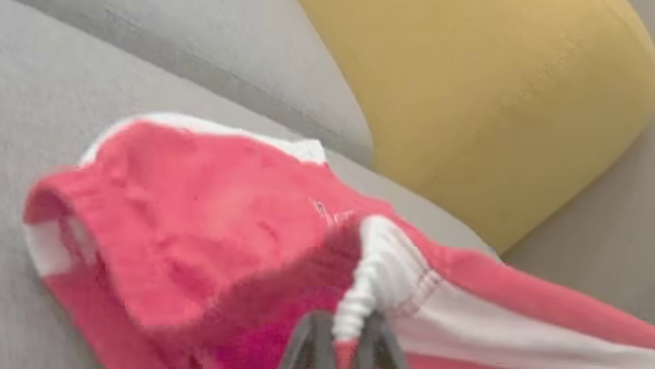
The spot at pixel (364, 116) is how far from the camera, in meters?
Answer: It's about 0.916 m away.
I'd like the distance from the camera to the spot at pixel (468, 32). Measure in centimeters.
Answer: That's 84.5 cm.
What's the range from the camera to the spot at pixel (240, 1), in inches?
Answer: It's about 28.5 in away.
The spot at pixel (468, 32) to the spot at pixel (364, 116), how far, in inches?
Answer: I get 7.3 in.
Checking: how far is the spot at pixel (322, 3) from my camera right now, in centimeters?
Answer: Depth: 108.1 cm.
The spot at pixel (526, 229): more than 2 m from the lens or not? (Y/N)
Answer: N
